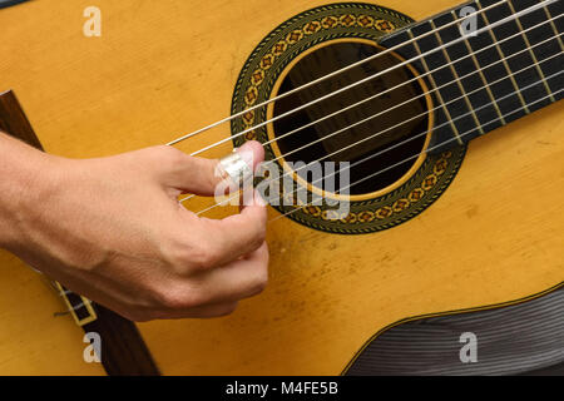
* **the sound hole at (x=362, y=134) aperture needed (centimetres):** 8.6
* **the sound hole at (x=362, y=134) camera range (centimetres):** 44.0
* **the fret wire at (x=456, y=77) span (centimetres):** 6.8
